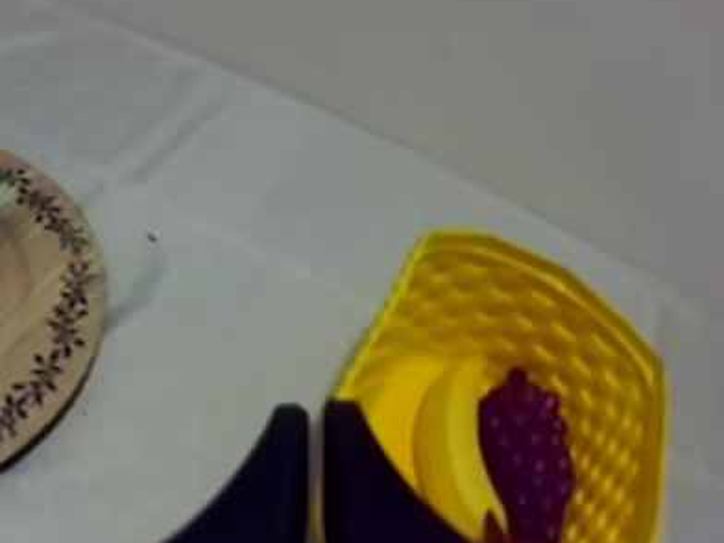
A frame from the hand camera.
Input: From where the camera stands, is the banana at [455, 442] or the point at [514, 144] closer?
Output: the banana at [455, 442]
Input: Depth of the point at [154, 392] from the viewer? Roughly is fine. Say it as you would aloud.
Output: forty centimetres
Input: Q: distance between the basket at [575, 320] and the banana at [455, 442]? Roughly is fine. Say it as you would aloud.
Output: eleven centimetres
Input: What's the distance from my viewpoint to the basket at [575, 320]? Roughly is fine. Say it as you would aloud.
Output: forty-five centimetres
Input: Depth estimate for the point at [394, 433], please. Roughly is fine. Say it as you would aloud.
Output: forty-three centimetres
